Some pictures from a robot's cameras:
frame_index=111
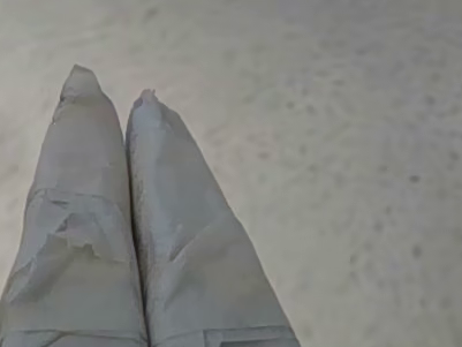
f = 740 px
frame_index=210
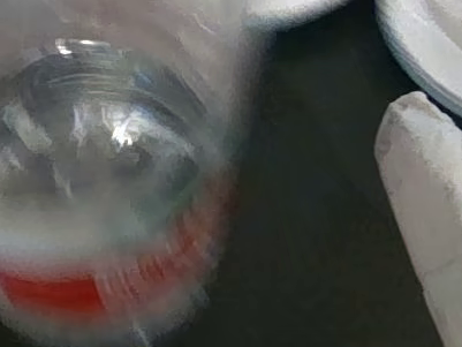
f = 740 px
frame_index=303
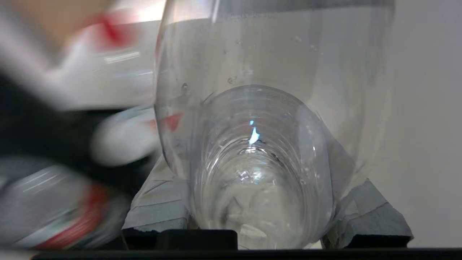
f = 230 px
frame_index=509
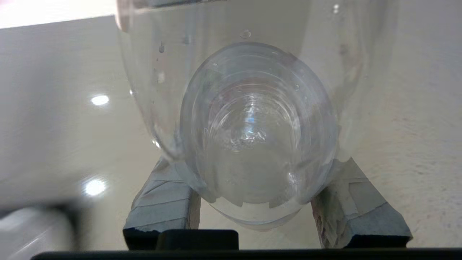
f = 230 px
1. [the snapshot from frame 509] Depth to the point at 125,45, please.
33.7 cm
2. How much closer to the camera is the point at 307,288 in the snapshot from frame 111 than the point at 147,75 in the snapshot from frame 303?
20.7 cm
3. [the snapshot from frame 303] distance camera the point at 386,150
32.4 cm
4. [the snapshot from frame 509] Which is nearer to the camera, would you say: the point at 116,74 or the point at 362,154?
the point at 362,154
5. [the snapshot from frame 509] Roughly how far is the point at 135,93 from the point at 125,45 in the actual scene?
9.0 cm
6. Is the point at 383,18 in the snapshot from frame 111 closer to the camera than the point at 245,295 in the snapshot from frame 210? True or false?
false
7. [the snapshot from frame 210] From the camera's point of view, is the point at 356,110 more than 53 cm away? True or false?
false
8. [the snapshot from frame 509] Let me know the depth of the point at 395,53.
30.7 cm
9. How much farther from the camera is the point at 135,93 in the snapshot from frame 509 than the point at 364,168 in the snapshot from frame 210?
6.0 cm
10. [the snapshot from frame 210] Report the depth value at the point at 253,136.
23.7 cm
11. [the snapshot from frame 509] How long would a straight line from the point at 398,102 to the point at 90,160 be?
36.9 cm
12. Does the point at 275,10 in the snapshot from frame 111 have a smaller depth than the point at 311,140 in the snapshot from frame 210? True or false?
false
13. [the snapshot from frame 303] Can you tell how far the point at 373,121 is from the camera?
34.9 cm
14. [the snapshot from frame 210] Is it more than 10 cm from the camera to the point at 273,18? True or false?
true
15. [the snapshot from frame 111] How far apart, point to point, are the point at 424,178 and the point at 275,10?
7.9 cm
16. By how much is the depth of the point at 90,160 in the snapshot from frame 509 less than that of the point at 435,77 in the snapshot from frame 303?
10.7 cm
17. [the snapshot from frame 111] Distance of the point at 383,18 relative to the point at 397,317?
10.7 cm
